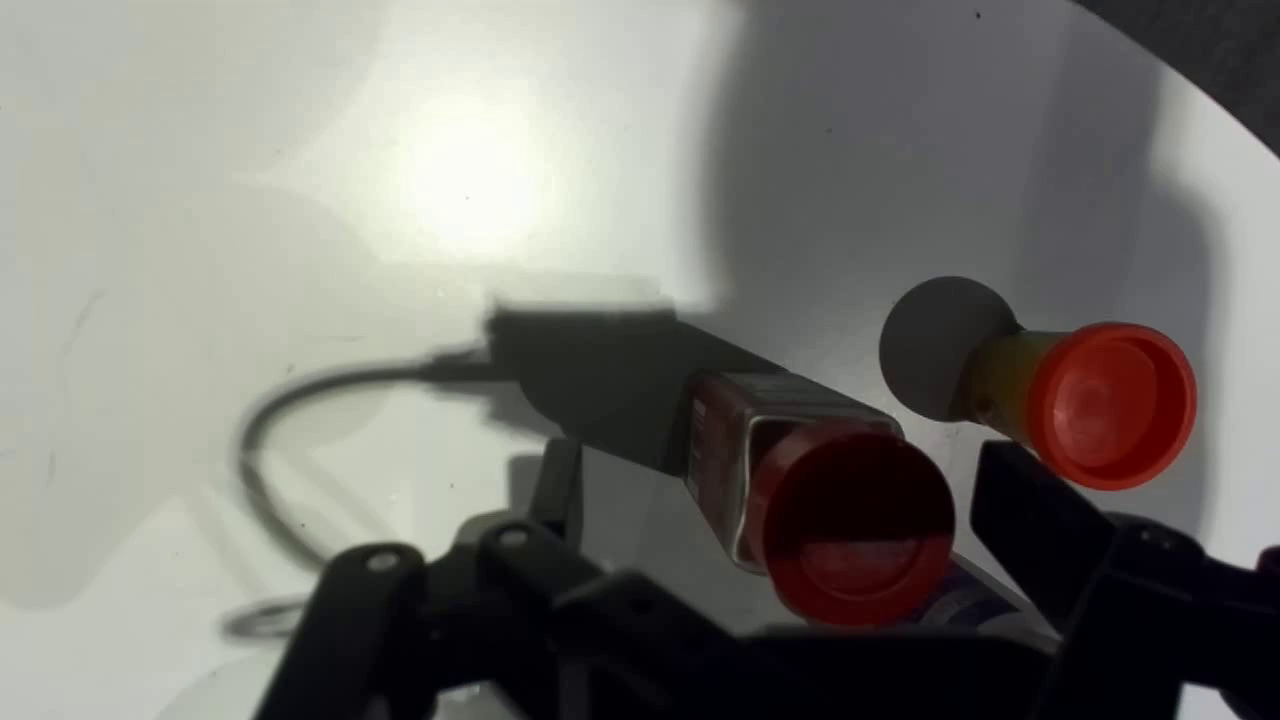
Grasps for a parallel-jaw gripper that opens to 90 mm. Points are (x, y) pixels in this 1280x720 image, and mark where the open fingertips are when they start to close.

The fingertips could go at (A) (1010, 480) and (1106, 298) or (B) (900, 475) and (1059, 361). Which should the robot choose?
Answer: A

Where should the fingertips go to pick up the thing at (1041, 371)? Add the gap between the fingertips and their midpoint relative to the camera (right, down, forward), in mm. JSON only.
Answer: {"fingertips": [[1025, 490], [1089, 286]], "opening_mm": 72, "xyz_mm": [140, 9, 249]}

